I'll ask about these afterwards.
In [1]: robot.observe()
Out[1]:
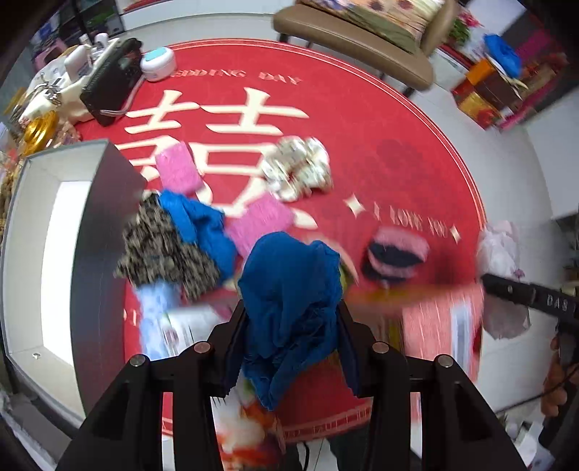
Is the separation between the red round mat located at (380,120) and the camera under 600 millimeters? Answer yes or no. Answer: Yes
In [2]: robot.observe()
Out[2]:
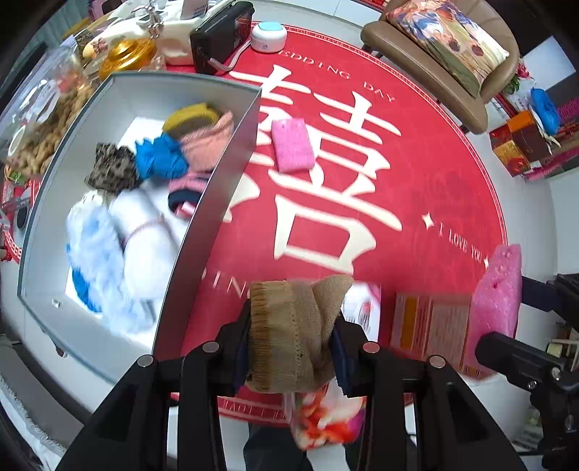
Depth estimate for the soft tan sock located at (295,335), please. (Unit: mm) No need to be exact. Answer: 87
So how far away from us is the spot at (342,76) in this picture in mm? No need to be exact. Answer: 299
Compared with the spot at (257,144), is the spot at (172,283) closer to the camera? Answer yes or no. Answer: Yes
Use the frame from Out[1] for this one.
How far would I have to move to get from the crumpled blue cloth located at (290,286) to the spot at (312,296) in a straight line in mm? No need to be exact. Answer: 12
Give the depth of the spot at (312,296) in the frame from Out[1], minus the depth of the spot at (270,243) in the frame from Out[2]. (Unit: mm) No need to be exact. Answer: -159
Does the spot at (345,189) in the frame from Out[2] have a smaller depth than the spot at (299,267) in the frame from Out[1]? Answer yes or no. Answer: No
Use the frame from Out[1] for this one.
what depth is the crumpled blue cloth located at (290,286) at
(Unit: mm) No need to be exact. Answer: 80
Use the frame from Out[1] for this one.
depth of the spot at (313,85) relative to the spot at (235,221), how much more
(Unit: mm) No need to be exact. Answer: 74
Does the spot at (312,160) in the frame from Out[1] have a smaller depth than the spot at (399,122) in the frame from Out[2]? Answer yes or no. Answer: Yes
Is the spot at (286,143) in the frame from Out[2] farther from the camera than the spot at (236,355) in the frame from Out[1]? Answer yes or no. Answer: Yes
